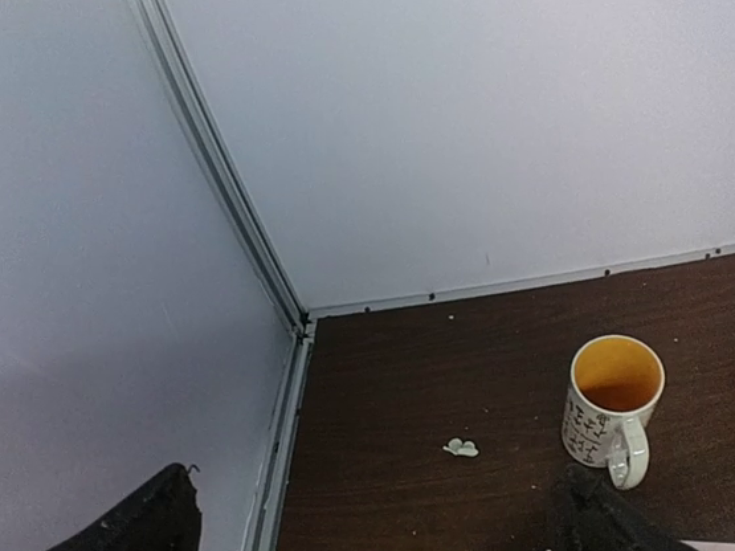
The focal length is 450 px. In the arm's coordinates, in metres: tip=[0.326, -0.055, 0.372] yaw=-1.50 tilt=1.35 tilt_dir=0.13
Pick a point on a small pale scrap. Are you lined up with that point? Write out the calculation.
Small pale scrap: pixel (461, 449)
Where the gripper would land, going straight down: below the image
Offset right in the image ≈ 0.014 m
Offset up in the image ≈ 0.199 m
Image right, in the arm's axes = (cos(yaw), sin(yaw)) = (cos(-1.50), sin(-1.50)) = (0.071, -0.997)
Image up, in the arm's axes = (-sin(yaw), cos(yaw)) = (0.997, 0.071)
Move = offset right × image right + offset up × image up = 0.014 × (0.071, -0.997) + 0.199 × (0.997, 0.071) = (0.199, 0.000) m
Goal = tip + move = (0.326, -0.055) + (0.199, 0.000) = (0.525, -0.055) m
Length of the move = √(0.199² + 0.000²) = 0.199 m
Lined up (within 0.02 m)? 0.199 ≥ 0.02, so no
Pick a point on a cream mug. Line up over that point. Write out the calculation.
Cream mug: pixel (617, 376)
Where the gripper would land, going straight down: below the image
Offset right in the image ≈ 0.182 m
Offset up in the image ≈ 0.201 m
Image right, in the arm's axes = (cos(yaw), sin(yaw)) = (cos(-1.50), sin(-1.50)) = (0.071, -0.997)
Image up, in the arm's axes = (-sin(yaw), cos(yaw)) = (0.997, 0.071)
Move = offset right × image right + offset up × image up = 0.182 × (0.071, -0.997) + 0.201 × (0.997, 0.071) = (0.213, -0.167) m
Goal = tip + move = (0.326, -0.055) + (0.213, -0.167) = (0.539, -0.222) m
Length of the move = √(0.213² + (-0.167)²) = 0.271 m
Lined up before moving (within 0.02 m)? 0.271 ≥ 0.02, so no
